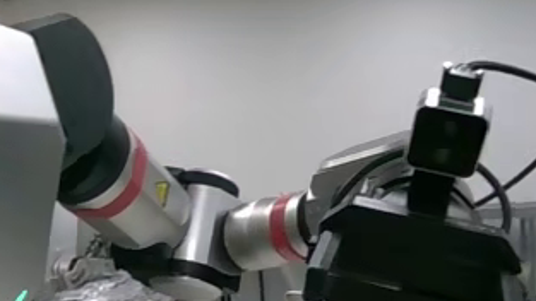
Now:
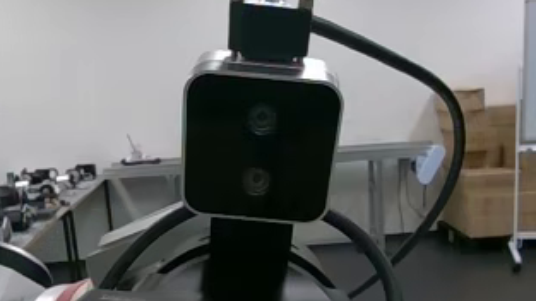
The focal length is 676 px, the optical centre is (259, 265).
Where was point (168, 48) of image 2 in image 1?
[321, 111]
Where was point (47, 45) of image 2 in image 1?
[210, 110]
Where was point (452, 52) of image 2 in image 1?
out of view
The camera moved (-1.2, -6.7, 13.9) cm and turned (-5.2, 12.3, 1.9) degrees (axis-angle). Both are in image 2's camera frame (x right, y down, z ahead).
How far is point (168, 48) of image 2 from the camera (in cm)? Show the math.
In image 1: (321, 111)
Lens distortion: small
Corrected for the turn = (321, 111) rotated by (5.2, -12.3, -1.9) degrees = (169, 44)
Disparity in y = 44 − 48 = -4 px, too small to triangulate
Estimated depth ≈ 482.3 cm
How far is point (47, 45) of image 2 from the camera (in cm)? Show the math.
In image 1: (210, 110)
Lens distortion: small
Corrected for the turn = (210, 110) rotated by (5.2, -12.3, -1.9) degrees = (49, 40)
Disparity in y = 40 − 45 = -5 px, too small to triangulate
Estimated depth ≈ 476.7 cm
